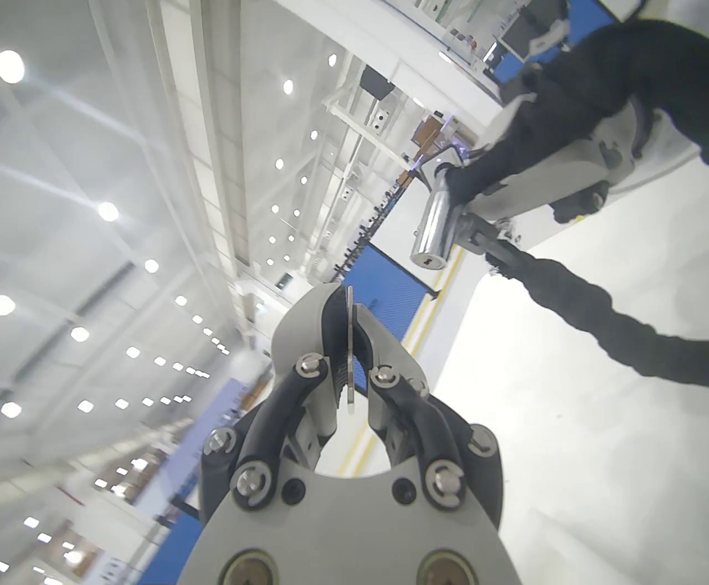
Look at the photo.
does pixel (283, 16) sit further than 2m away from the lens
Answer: Yep.
